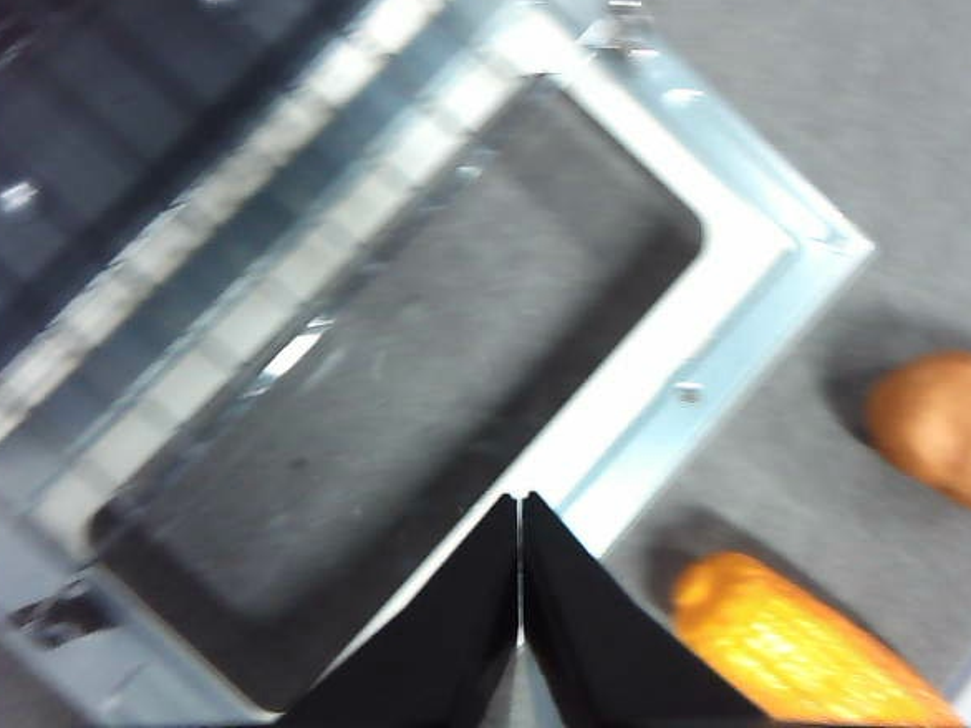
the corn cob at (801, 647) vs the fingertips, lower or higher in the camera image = lower
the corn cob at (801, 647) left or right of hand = right
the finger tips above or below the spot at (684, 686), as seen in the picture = above
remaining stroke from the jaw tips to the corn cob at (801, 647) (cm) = 10.4
